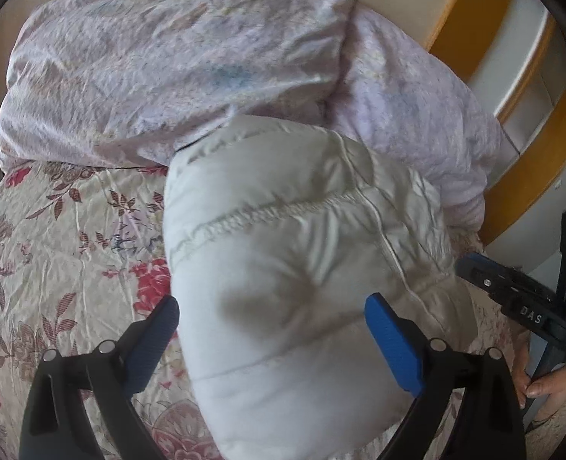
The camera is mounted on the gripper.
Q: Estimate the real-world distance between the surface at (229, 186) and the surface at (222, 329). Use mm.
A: 100 mm
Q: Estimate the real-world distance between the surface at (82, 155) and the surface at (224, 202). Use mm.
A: 281 mm
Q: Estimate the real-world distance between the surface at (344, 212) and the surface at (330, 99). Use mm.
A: 256 mm
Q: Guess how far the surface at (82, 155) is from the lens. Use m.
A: 0.240 m
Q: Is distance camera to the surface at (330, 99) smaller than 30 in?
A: yes
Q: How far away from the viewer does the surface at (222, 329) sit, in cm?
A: 12.9 cm
